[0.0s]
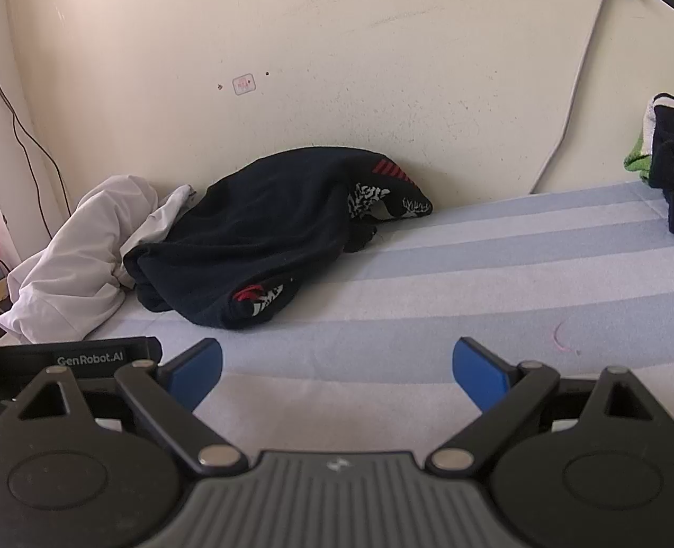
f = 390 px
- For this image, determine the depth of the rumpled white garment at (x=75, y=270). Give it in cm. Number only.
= 30.4
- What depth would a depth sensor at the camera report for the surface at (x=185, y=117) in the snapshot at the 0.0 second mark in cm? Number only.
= 43.2
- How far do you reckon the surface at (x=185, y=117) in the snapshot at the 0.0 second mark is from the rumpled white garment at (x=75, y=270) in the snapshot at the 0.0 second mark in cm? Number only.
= 24.0
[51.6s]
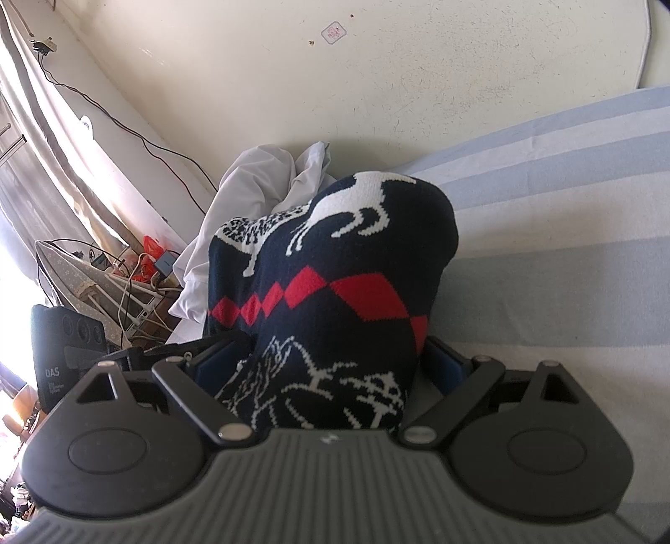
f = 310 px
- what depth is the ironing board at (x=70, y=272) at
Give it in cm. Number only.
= 65.5
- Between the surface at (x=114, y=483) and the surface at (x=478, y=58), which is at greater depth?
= surface at (x=478, y=58)
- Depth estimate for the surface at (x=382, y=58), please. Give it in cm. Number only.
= 32.4
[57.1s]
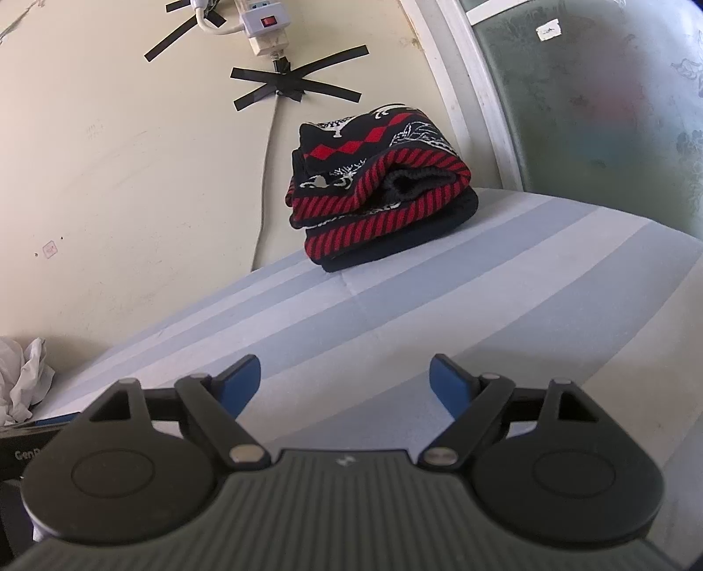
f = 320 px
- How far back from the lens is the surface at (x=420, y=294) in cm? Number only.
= 28.2
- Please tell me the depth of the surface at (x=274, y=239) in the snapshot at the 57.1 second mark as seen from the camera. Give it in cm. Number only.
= 53.8
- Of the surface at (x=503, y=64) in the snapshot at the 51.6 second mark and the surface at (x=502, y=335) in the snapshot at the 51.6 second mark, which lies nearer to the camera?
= surface at (x=502, y=335) in the snapshot at the 51.6 second mark
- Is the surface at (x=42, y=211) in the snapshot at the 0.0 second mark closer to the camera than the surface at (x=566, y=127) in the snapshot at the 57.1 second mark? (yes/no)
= No
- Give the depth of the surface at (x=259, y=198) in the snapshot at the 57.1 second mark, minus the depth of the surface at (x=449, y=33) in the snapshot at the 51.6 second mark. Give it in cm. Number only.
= 24.7
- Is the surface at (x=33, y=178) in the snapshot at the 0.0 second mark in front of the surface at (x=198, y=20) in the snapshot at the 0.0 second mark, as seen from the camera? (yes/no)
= No
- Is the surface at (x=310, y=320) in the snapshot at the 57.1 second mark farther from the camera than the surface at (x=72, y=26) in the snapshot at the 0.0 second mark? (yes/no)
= No
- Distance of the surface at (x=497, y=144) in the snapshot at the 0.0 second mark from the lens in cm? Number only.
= 34.6
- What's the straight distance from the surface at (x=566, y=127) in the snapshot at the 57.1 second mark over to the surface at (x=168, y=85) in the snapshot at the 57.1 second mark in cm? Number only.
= 66.5
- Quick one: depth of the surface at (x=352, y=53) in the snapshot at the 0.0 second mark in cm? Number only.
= 33.9
